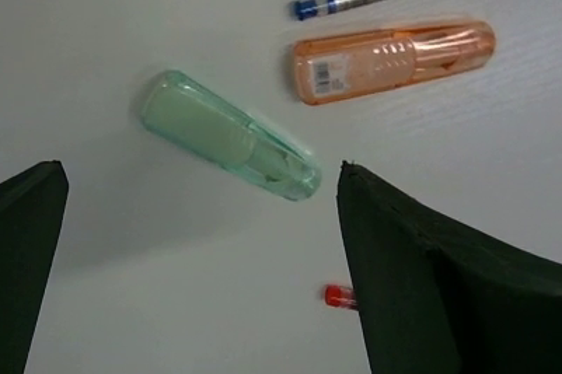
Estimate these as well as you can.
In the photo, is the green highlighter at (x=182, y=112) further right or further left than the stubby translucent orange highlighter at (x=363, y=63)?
Left
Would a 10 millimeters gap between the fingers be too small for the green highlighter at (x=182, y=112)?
Yes
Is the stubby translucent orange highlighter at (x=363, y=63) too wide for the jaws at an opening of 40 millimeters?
No
